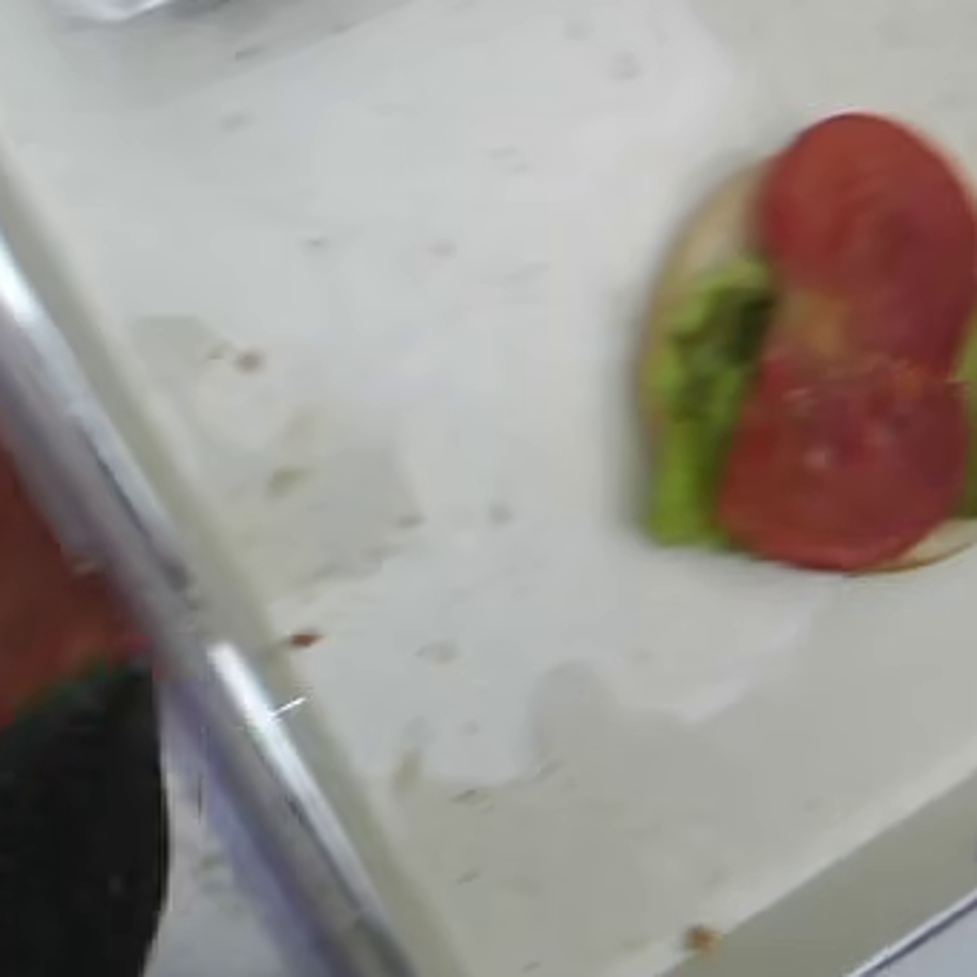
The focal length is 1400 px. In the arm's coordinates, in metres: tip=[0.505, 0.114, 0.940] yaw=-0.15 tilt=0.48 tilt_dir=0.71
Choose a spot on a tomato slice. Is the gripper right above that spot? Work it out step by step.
Tomato slice: at (869, 222)
Where the gripper would land: (305, 565)
Offset right in the image ≈ 0.102 m
Offset up in the image ≈ 0.065 m
Image right, in the arm's axes = (cos(yaw), sin(yaw)) = (cos(-0.15), sin(-0.15)) = (0.989, -0.149)
Image up, in the arm's axes = (-sin(yaw), cos(yaw)) = (0.149, 0.989)
Move = offset right · image right + offset up · image up = 0.102 · (0.989, -0.149) + 0.065 · (0.149, 0.989) = (0.111, 0.049) m
Target = tip + move = (0.505, 0.114) + (0.111, 0.049) = (0.616, 0.163) m
Length of the move = √(0.111² + 0.049²) = 0.121 m
Lined up (within 0.02 m)? 0.121 ≥ 0.02, so no
